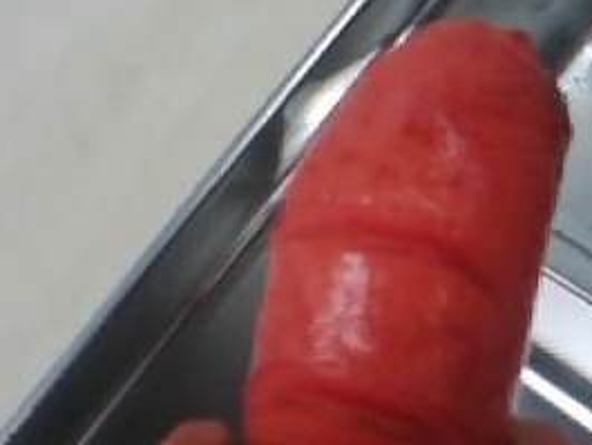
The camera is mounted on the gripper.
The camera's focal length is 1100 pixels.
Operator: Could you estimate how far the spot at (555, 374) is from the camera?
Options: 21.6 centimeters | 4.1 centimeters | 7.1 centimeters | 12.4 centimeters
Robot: 21.6 centimeters
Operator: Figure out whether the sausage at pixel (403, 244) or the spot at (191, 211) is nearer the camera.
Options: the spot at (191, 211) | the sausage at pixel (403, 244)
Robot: the sausage at pixel (403, 244)
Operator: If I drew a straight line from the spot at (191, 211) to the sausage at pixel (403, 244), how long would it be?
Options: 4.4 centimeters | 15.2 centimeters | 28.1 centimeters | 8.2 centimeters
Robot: 8.2 centimeters
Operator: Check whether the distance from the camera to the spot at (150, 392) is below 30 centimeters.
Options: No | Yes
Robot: Yes
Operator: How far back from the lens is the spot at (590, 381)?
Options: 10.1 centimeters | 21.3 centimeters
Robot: 21.3 centimeters
